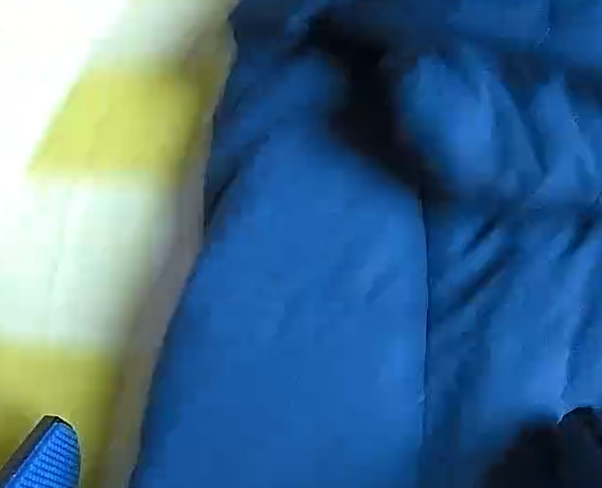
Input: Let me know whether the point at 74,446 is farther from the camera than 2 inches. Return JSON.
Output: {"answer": true}
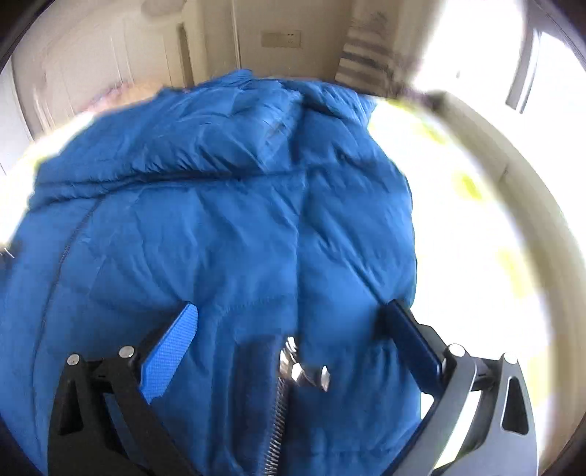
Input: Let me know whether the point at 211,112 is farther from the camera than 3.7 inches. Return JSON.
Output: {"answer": true}
